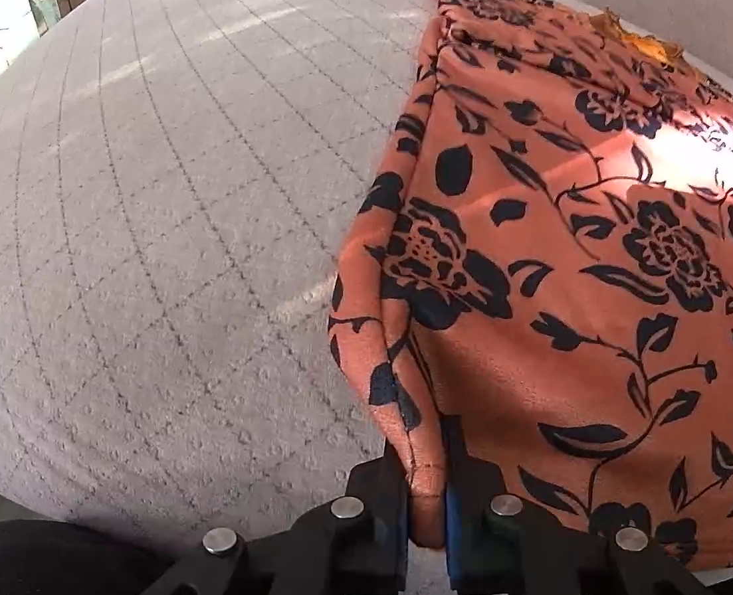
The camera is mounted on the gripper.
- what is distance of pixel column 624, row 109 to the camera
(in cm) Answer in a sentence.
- Pixel column 624, row 109 has a depth from the camera of 20.6cm.
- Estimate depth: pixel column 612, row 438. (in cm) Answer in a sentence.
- Relative to the camera, pixel column 612, row 438 sits at a depth of 12.2cm.
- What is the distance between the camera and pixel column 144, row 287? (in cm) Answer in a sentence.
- The camera sees pixel column 144, row 287 at a depth of 14.9cm.
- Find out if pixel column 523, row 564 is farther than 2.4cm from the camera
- Yes
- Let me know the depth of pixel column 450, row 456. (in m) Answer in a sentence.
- The z-distance from the camera to pixel column 450, row 456 is 0.093m.
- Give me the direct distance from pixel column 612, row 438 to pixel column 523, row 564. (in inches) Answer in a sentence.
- Taking depth into account, pixel column 612, row 438 and pixel column 523, row 564 are 3.6in apart.
